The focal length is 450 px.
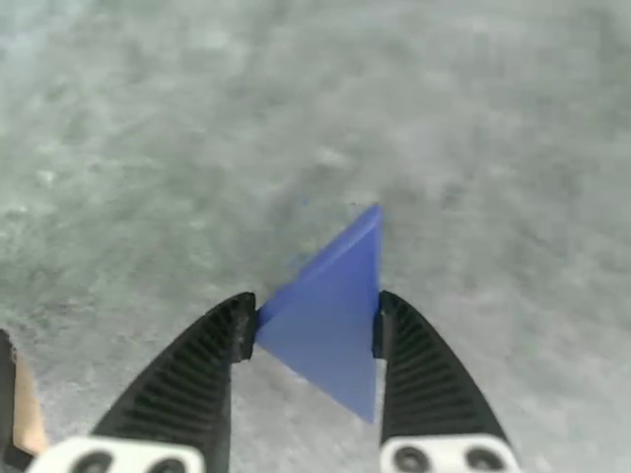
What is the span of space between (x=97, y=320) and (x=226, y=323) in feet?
0.18

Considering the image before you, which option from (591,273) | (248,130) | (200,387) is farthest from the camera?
(591,273)

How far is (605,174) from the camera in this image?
5.25 inches

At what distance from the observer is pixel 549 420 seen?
0.18 meters

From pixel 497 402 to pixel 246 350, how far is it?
0.11m

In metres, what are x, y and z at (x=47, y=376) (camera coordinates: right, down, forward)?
(-0.087, 0.048, 0.149)

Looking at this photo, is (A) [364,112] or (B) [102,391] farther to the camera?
(B) [102,391]

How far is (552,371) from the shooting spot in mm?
167

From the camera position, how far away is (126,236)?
0.425ft

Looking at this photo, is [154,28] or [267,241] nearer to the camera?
[154,28]

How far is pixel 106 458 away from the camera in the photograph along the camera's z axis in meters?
0.07

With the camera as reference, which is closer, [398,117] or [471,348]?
[398,117]

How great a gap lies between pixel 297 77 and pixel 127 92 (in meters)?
0.04

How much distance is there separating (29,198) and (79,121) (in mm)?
27

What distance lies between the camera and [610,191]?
5.35 inches

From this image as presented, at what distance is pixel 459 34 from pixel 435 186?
0.04 m

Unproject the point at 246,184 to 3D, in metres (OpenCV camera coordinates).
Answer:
(-0.018, -0.013, 0.126)

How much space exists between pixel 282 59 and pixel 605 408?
0.597ft

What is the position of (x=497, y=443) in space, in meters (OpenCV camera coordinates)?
(0.032, 0.037, 0.078)

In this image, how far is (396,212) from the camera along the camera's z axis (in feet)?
0.44

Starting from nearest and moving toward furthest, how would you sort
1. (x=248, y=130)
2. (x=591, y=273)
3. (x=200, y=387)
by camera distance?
(x=200, y=387) → (x=248, y=130) → (x=591, y=273)

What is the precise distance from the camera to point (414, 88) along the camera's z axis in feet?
0.39

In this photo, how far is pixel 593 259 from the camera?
146mm
